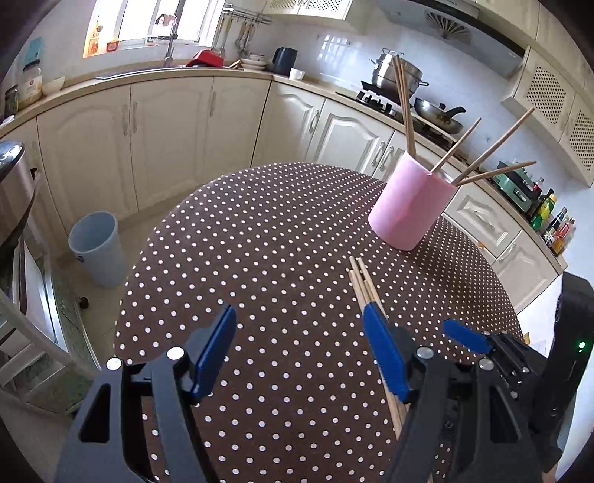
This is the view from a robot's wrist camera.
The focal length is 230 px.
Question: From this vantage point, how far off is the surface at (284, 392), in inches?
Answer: roughly 5.8 inches

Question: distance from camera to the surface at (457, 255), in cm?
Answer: roughly 35.4 centimeters

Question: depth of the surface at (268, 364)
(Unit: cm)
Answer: roughly 15.8 centimeters

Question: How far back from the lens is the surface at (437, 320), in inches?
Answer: roughly 9.3 inches

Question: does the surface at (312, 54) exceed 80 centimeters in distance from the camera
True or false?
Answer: true

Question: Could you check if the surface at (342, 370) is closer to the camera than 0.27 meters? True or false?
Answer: true

